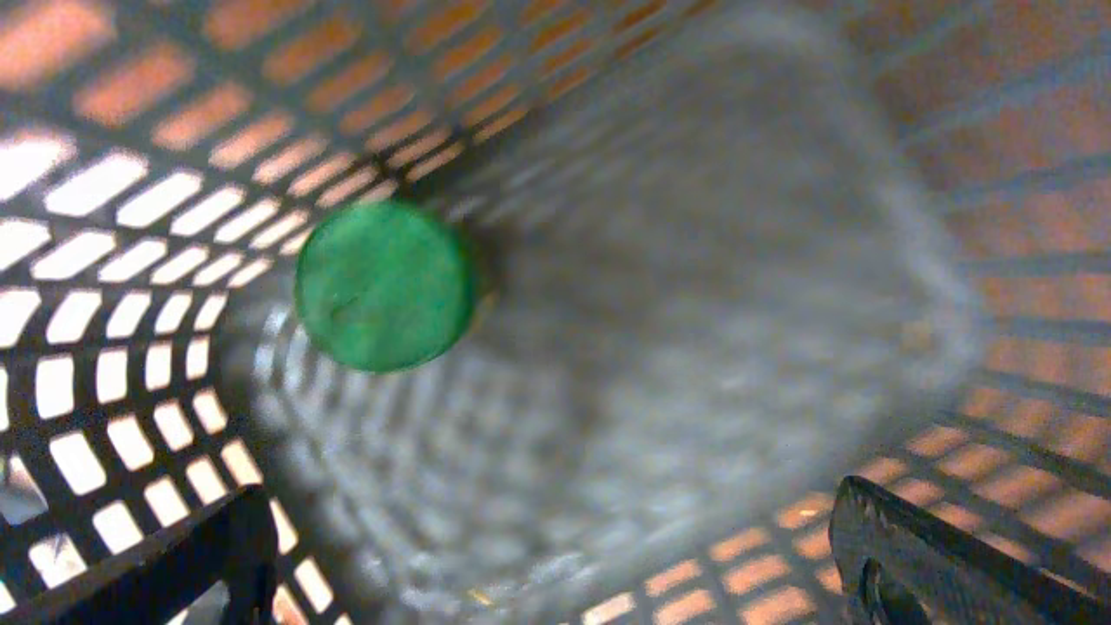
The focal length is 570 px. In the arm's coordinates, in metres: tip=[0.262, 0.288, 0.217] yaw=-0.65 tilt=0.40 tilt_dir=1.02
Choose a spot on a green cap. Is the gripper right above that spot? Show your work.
Green cap: pixel (387, 280)
Where the gripper would land: (571, 357)
Gap right in the image ≈ -0.067 m
Gap up in the image ≈ 0.039 m
Image right, in the arm's axes = (cos(yaw), sin(yaw)) = (cos(-0.65), sin(-0.65)) = (0.796, -0.605)
Image up, in the arm's axes = (-sin(yaw), cos(yaw)) = (0.605, 0.796)
Move = gap right * image right + gap up * image up = -0.067 * (0.796, -0.605) + 0.039 * (0.605, 0.796) = (-0.030, 0.072) m
Goal = tip + move = (0.262, 0.288) + (-0.030, 0.072) = (0.232, 0.360) m
Length of the move = sqrt((-0.030)^2 + 0.072^2) = 0.078 m
Lined up (within 0.02 m)? 0.078 >= 0.02, so no
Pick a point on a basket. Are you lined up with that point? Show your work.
Basket: pixel (214, 118)
Where the gripper would land: (571, 357)
Gap right in the image ≈ -0.103 m
Gap up in the image ≈ 0.085 m
Image right, in the arm's axes = (cos(yaw), sin(yaw)) = (cos(-0.65), sin(-0.65)) = (0.796, -0.605)
Image up, in the arm's axes = (-sin(yaw), cos(yaw)) = (0.605, 0.796)
Move = gap right * image right + gap up * image up = -0.103 * (0.796, -0.605) + 0.085 * (0.605, 0.796) = (-0.031, 0.130) m
Goal = tip + move = (0.262, 0.288) + (-0.031, 0.130) = (0.231, 0.418) m
Length of the move = sqrt((-0.031)^2 + 0.130^2) = 0.134 m
Lined up (within 0.02 m)? 0.134 >= 0.02, so no
